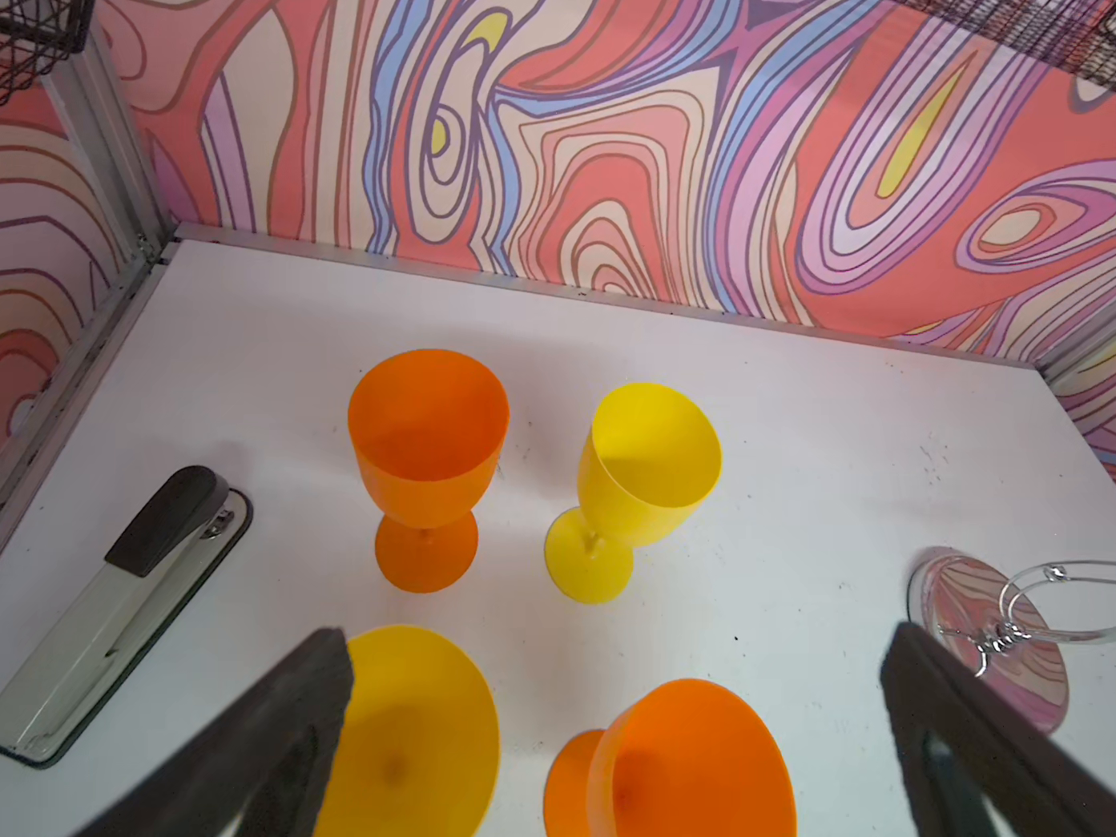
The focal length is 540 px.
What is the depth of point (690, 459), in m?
0.355
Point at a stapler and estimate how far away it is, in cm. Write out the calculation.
Pixel: (188, 527)
Opposite edges: (81, 591), (150, 647)
Span in pixels = sqrt((150 - 81)**2 + (647 - 591)**2) = 89 px
Physical span ~ 5.2 cm
Depth = focal length * physical span / span in pixels = 540 * 5.2 / 89 = 31.6 cm
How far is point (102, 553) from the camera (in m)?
0.354
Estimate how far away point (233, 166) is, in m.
0.513
